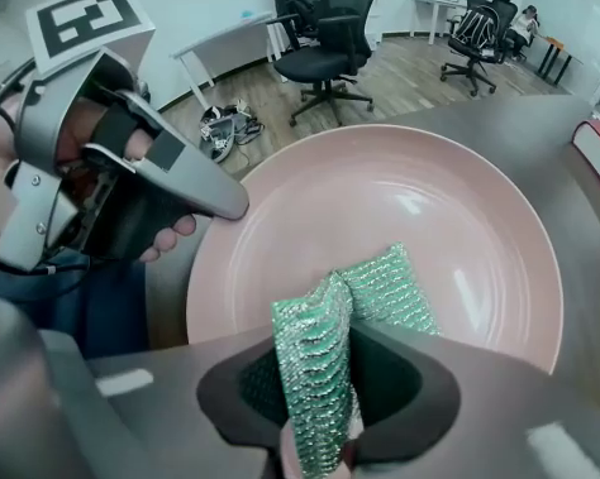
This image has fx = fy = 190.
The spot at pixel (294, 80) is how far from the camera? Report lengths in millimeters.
932 mm
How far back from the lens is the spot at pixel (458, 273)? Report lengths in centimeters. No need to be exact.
11 cm
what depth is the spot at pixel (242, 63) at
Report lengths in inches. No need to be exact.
80 in
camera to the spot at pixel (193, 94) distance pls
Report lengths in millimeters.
2199 mm
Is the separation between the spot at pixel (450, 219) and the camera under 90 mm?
no
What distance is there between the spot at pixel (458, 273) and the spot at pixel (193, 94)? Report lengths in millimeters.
3393 mm
